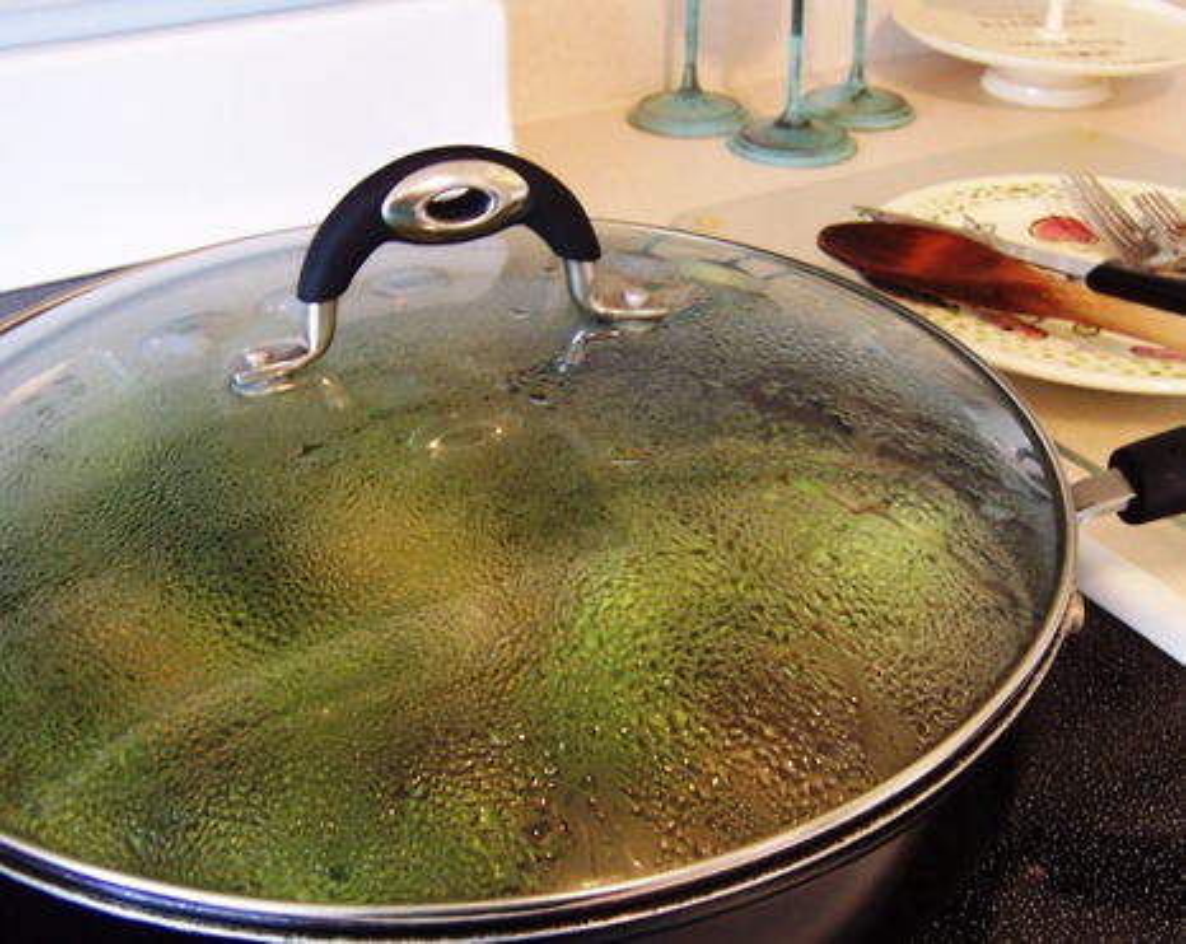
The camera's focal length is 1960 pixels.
### The fork at x=1113, y=222 is how far from the camera?
A) 165.5 cm
B) 83.3 cm
C) 41.9 cm
B)

